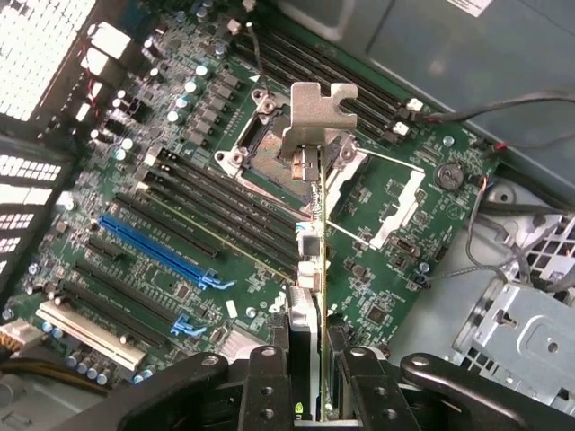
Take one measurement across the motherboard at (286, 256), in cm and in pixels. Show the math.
Actual span ≈ 28.1 cm
Opposite edges: (93, 140), (398, 324)
Span in the image = √((398 - 93)² + (324 - 140)²) = 356 px
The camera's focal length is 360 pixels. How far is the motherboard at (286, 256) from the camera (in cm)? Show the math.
Distance from the camera = focal length × actual span / span in the image = 360 × 28.1 / 356 = 28.4 cm
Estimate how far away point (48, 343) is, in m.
0.279
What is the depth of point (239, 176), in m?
0.274
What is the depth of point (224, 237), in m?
0.271
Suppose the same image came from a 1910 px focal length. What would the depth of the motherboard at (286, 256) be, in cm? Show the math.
Distance from the camera = focal length × actual span / span in the image = 1910 × 28.1 / 356 = 150.8 cm
